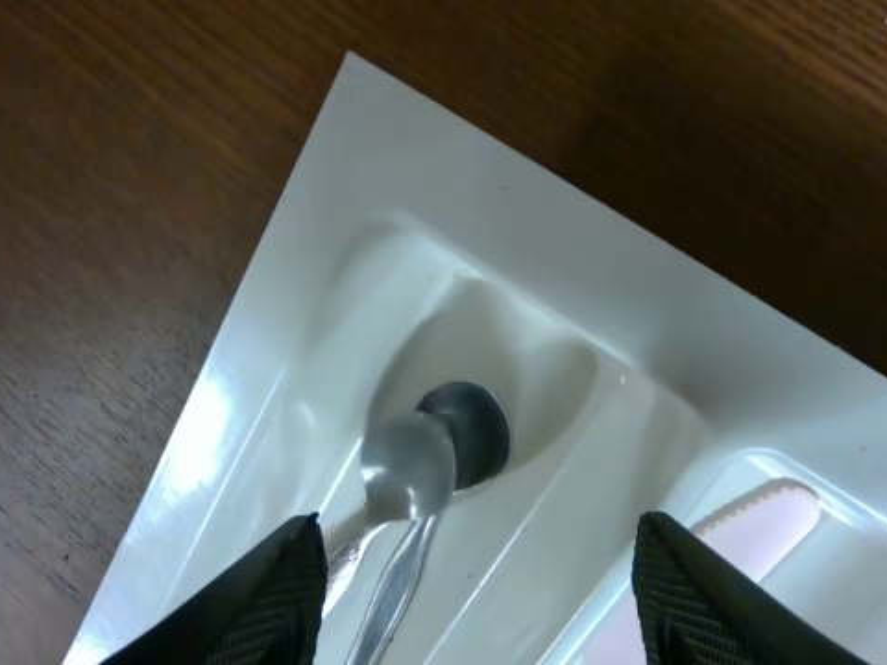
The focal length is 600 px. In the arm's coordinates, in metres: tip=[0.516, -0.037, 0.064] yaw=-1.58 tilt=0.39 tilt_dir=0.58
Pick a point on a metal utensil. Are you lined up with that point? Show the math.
Metal utensil: pixel (418, 470)
Where the gripper would land: (537, 425)
Offset right in the picture: about -0.024 m
Offset up in the picture: about -0.005 m
Picture right, in the arm's axes = (cos(yaw), sin(yaw)) = (cos(-1.58), sin(-1.58)) = (-0.009, -1.000)
Picture up, in the arm's axes = (-sin(yaw), cos(yaw)) = (1.000, -0.009)
Move = offset right * picture right + offset up * picture up = -0.024 * (-0.009, -1.000) + (-0.005) * (1.000, -0.009) = (-0.005, 0.024) m
Goal = tip + move = (0.516, -0.037) + (-0.005, 0.024) = (0.511, -0.013) m
Distance to move = sqrt((-0.005)^2 + 0.024^2) = 0.025 m
Lined up (within 0.02 m)? 0.025 >= 0.02, so no
